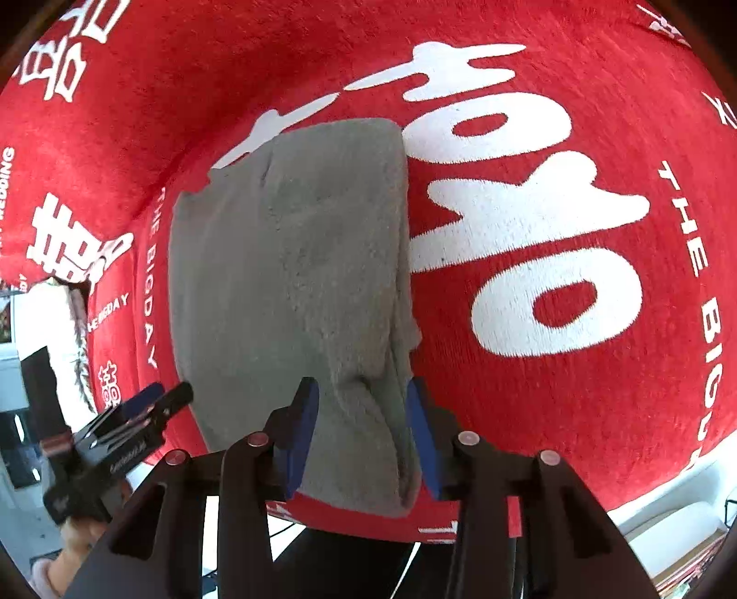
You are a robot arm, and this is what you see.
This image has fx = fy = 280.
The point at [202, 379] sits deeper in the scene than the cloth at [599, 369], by 61 mm.
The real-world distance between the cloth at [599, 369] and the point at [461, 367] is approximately 97 mm.
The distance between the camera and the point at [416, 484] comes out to 142 mm.
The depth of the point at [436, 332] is 177 mm.
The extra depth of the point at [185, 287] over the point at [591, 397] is 79 mm.
